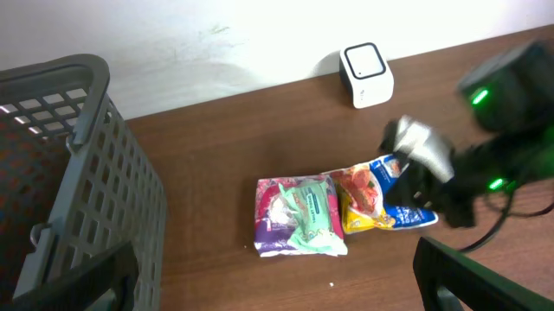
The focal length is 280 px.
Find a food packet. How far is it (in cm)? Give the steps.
Pixel: (364, 180)
Endpoints: (372, 161), (392, 229)
Size in pixels = √((392 - 372)² + (229 - 161)²) = 71 px
Real size ≈ 11.9 cm
Depth = focal length · real size / size in pixels = 280 · 11.9 / 71 = 46.9 cm
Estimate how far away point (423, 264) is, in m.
0.09
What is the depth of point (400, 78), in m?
0.66
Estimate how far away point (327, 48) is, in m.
0.65
